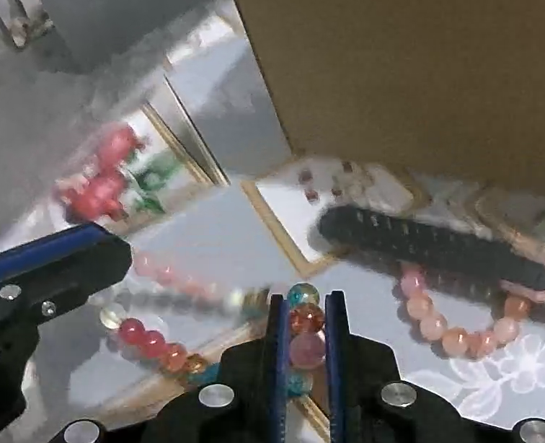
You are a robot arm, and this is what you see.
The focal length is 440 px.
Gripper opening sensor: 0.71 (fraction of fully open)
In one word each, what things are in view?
Gripper, beads, bar, panel, surface

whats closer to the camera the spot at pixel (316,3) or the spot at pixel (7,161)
the spot at pixel (316,3)

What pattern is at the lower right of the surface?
It has a pale floral pattern.

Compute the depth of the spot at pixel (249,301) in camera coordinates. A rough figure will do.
198 mm

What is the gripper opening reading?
0.71 of fully open

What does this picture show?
A robot gripper reaches toward beaded strands on a light patterned surface, with a dark bar and a plain brown panel nearby.

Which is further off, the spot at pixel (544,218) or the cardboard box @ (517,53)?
the spot at pixel (544,218)

